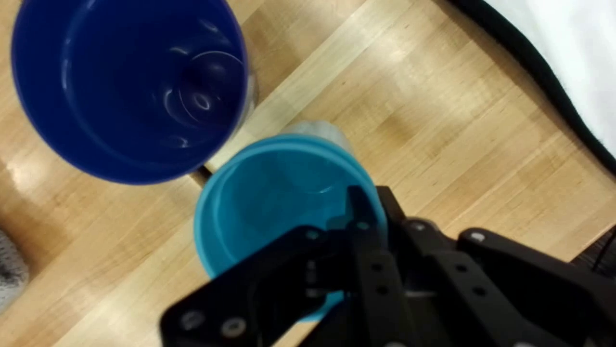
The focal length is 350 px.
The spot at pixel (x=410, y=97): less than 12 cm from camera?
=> No.
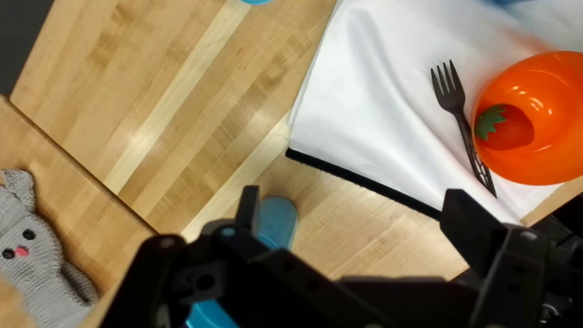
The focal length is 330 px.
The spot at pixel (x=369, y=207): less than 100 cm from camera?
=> Yes.
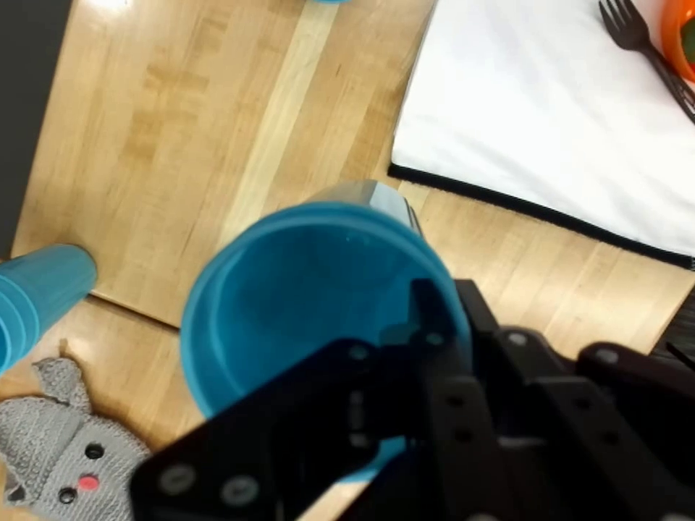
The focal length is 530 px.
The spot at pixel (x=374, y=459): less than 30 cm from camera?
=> Yes.
